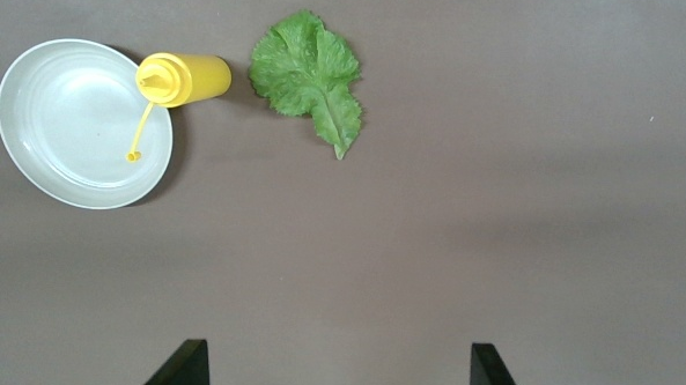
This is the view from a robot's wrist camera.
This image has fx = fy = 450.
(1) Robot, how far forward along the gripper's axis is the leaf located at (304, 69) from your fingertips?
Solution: 14.5 in
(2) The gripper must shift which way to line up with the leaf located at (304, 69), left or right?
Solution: left
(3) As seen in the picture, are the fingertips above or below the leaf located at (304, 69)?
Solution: below
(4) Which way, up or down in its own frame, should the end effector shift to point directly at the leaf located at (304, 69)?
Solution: up
